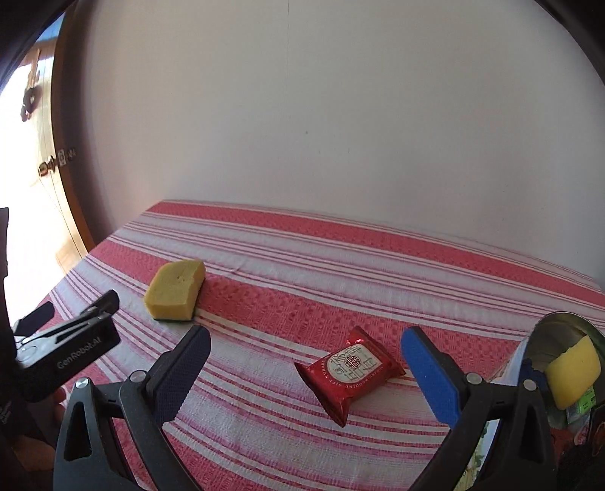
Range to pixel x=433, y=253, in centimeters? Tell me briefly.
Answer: Pixel x=433, y=253 appears at a camera distance of 29.7 cm.
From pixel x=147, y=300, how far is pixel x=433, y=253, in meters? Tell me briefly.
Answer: The straight-line distance between pixel x=147, y=300 and pixel x=433, y=253 is 0.358 m.
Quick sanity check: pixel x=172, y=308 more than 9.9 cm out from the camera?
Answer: Yes.
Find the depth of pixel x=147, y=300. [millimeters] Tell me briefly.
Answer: From where the picture was taken, pixel x=147, y=300 is about 189 mm away.
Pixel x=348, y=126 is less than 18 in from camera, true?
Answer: Yes.
